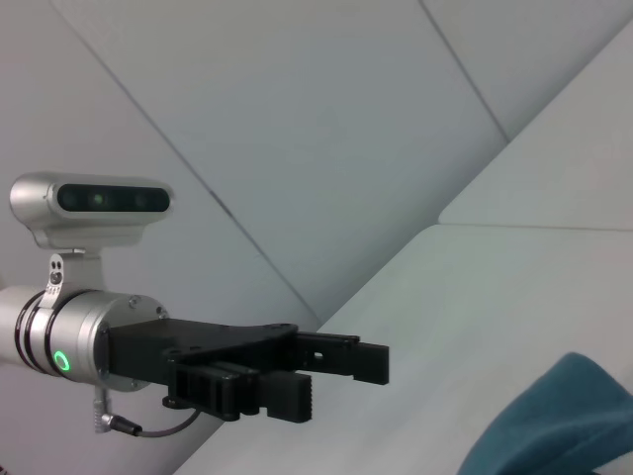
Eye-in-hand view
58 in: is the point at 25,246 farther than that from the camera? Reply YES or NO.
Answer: NO
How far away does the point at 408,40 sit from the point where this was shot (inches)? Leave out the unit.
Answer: 33.6
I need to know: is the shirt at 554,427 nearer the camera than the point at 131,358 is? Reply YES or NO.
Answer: NO
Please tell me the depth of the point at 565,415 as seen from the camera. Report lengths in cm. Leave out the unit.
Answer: 40.3
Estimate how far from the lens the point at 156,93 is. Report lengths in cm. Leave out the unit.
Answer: 74.8
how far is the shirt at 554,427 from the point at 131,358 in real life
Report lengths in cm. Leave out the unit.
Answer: 27.3
